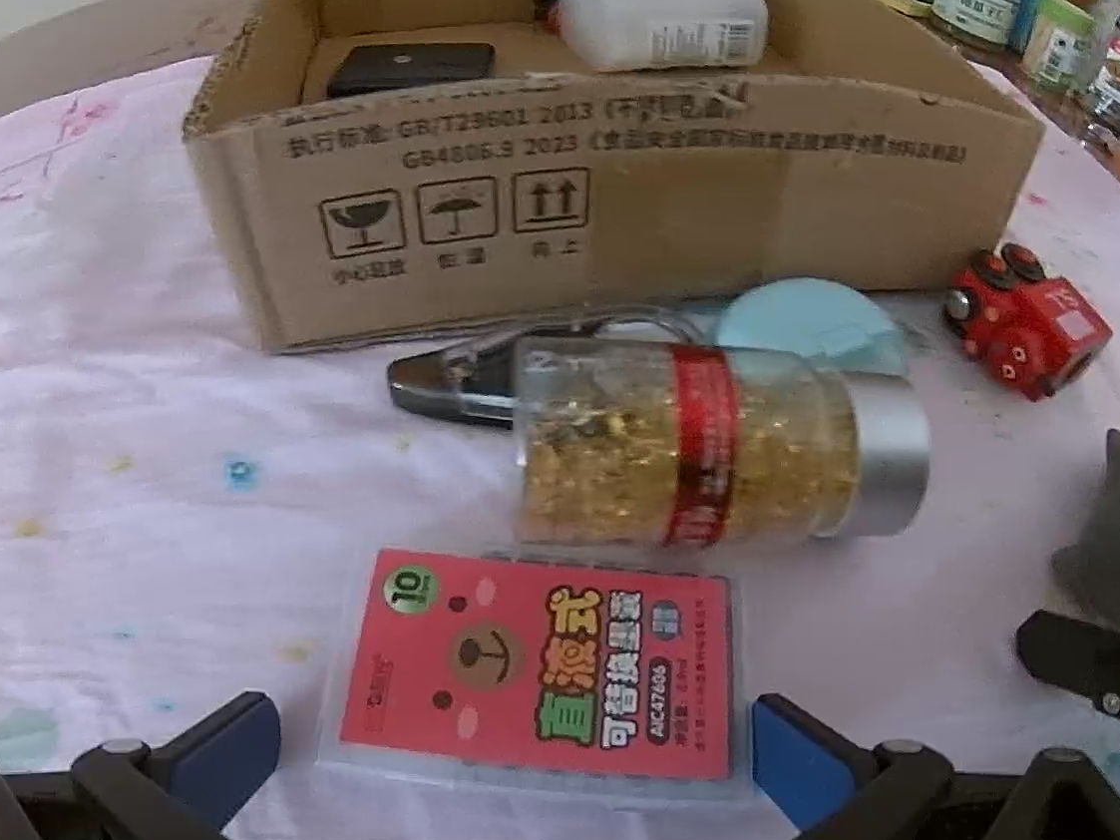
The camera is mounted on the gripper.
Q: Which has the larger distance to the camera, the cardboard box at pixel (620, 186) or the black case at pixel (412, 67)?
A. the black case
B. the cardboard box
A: A
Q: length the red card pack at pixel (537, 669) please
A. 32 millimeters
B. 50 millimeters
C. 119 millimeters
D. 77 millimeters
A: D
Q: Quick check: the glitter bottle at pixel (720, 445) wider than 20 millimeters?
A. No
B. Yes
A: B
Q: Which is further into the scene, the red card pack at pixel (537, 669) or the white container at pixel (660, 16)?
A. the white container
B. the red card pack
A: A
